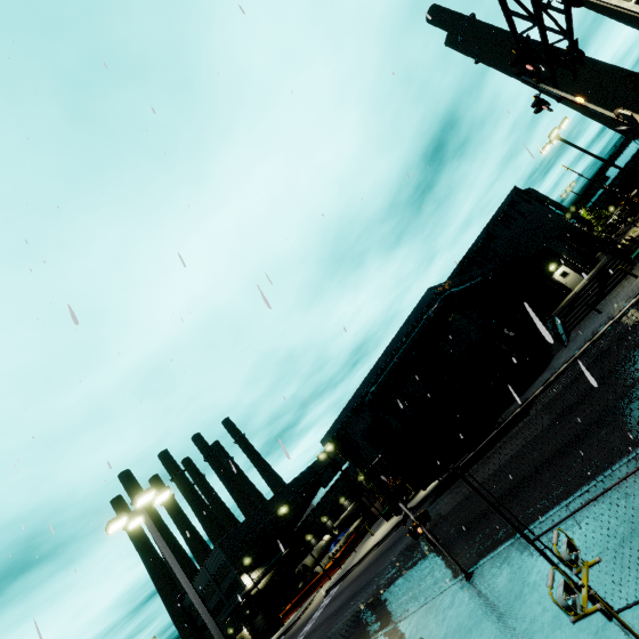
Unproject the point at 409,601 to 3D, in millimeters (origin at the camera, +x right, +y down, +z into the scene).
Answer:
(3828, 11826, 15701)

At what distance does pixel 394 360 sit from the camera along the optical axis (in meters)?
33.5

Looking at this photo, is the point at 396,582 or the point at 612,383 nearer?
the point at 612,383

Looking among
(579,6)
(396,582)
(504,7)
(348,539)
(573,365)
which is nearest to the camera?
(504,7)

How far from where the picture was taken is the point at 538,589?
8.01m

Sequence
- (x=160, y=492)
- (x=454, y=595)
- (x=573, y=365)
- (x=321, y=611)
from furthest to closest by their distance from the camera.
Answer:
(x=321, y=611) → (x=573, y=365) → (x=160, y=492) → (x=454, y=595)

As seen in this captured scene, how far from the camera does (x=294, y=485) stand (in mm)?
74270

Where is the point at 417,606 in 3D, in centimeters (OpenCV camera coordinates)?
(358, 1035, 1351)

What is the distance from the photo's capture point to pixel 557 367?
23363 millimetres

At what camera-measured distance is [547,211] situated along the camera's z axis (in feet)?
161

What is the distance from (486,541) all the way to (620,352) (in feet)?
33.7

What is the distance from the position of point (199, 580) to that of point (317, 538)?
2423cm

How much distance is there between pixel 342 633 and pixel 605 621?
67.4ft

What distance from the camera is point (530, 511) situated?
11.9 meters

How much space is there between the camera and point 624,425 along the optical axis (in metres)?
10.6

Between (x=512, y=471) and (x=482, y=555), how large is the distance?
16.7 feet

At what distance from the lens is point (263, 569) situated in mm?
60620

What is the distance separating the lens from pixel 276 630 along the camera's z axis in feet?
181

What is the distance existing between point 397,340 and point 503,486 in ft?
59.2

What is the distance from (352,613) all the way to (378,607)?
5.53 meters

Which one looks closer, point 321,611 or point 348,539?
point 321,611

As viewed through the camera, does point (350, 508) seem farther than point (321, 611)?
Yes
